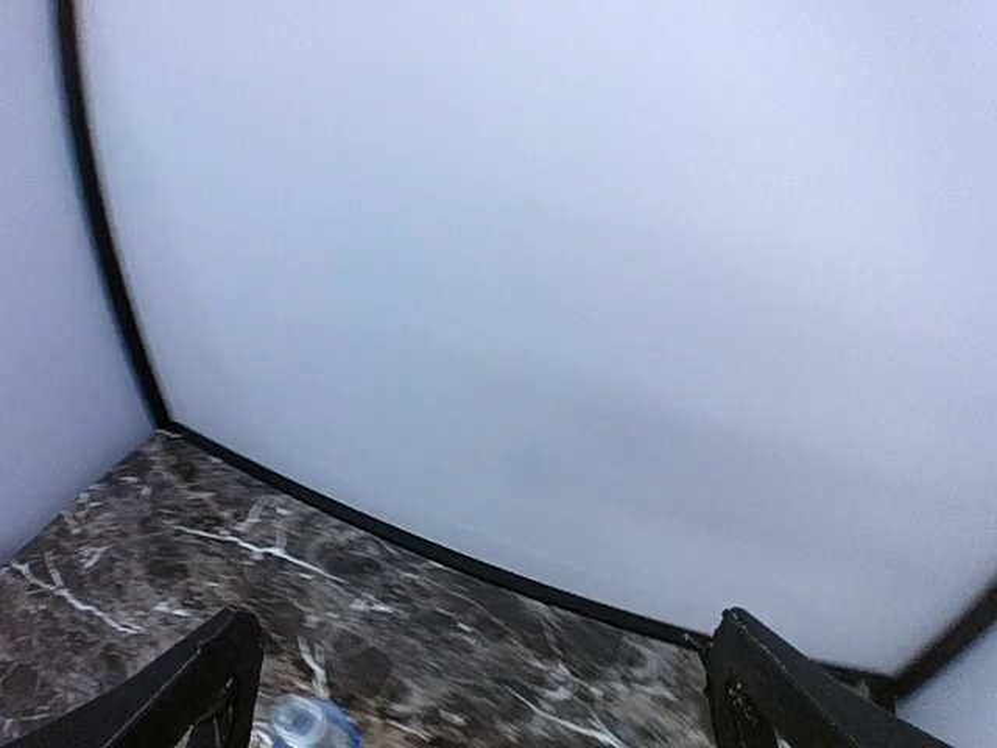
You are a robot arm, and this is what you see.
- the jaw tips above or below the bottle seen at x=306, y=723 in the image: above
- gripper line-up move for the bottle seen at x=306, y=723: left 11.5 cm / down 23.4 cm
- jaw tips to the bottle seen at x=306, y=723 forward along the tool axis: 9.3 cm
